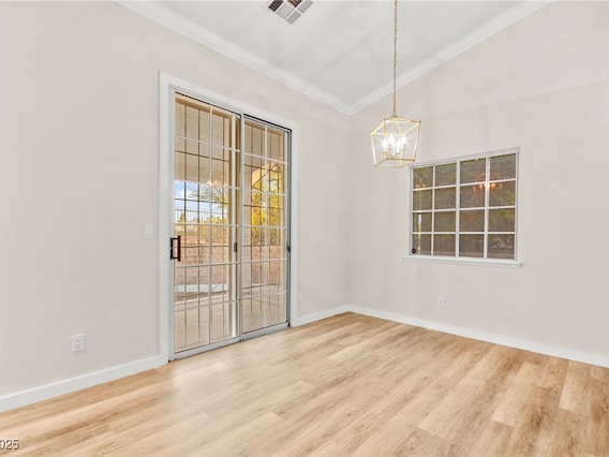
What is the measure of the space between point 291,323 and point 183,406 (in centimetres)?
203

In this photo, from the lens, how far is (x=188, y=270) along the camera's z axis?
3.13 meters

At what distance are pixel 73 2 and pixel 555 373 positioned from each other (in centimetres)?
502

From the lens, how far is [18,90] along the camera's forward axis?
2152 millimetres

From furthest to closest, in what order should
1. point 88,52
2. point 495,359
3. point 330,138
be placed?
point 330,138 > point 495,359 > point 88,52

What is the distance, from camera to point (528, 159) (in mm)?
3421

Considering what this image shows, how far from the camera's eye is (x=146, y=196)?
277 cm

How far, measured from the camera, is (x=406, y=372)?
9.15 feet

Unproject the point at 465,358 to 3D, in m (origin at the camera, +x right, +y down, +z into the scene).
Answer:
(1.60, 1.29, 3.13)

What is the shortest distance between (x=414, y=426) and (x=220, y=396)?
1366 mm

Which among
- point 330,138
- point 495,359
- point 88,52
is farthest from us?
point 330,138

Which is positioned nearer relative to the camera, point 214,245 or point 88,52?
point 88,52

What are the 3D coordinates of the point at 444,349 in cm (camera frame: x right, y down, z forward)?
(150, 129, 338)

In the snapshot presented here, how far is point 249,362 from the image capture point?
297 cm

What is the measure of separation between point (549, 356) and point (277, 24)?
4.38 meters

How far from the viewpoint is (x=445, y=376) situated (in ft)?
9.00

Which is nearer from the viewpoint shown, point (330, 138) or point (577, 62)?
point (577, 62)

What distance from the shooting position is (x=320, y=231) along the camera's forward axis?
4.55 metres

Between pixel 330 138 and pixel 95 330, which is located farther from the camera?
pixel 330 138

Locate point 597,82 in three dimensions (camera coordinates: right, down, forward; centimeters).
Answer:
(282, -141, 305)

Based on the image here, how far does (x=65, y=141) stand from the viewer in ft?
7.70

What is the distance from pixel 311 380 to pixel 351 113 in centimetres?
397

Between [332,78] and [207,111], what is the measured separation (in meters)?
1.86
